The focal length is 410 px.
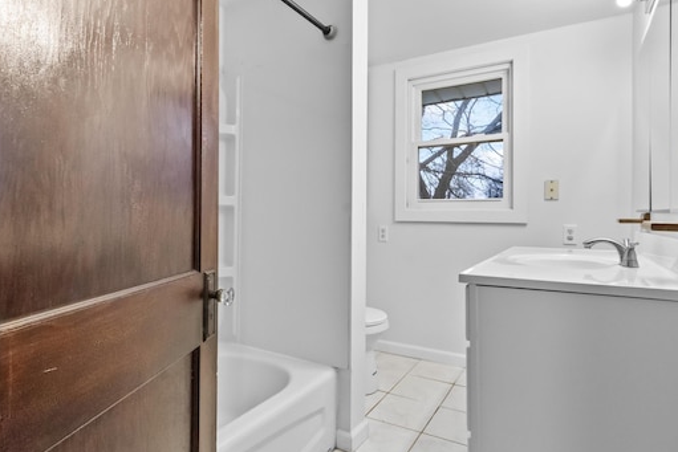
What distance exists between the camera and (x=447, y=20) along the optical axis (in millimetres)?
2270

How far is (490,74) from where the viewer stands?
8.47 ft

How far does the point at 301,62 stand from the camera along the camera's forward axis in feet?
6.05

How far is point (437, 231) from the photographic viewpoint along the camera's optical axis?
8.93 ft

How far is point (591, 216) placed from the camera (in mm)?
2307

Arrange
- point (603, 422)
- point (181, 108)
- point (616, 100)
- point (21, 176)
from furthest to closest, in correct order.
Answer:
point (616, 100) > point (603, 422) > point (181, 108) > point (21, 176)

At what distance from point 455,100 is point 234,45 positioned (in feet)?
4.93

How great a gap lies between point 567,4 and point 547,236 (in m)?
1.25

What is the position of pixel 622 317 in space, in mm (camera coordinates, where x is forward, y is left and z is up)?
(1069, -723, -232)

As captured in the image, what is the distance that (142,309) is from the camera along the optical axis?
0.64m

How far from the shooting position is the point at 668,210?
1.45 m

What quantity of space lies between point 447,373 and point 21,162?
2.58m

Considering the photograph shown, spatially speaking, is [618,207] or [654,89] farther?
[618,207]

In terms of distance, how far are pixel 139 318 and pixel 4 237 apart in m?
0.25

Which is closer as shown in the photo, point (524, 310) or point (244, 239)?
point (524, 310)

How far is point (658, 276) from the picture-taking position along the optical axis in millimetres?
1229

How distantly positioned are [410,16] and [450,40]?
0.42m

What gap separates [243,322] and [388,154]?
1.55 meters

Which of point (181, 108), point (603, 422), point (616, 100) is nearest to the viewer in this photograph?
point (181, 108)

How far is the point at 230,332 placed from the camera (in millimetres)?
2077

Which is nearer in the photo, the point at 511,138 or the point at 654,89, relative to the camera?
the point at 654,89

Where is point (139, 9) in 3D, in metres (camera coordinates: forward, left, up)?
(0.62, 0.31, 0.34)

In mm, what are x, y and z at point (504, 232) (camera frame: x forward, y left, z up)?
(2520, -1012, -37)
